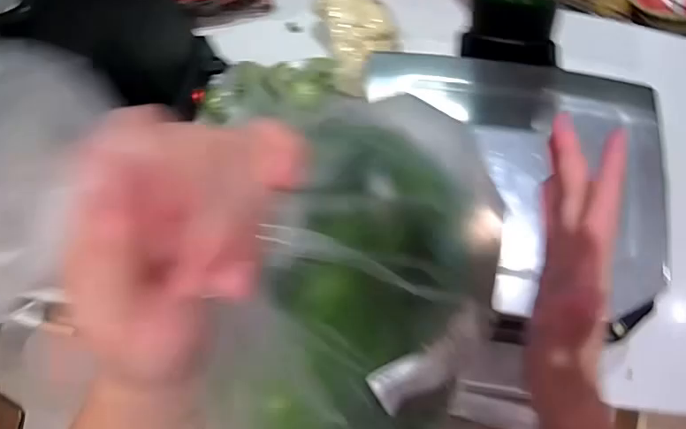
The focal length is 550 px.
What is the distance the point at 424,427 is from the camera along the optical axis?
25.8 cm

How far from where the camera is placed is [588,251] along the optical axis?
0.266 metres

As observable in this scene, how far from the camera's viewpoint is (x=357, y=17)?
70.5cm

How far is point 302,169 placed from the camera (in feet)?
0.598
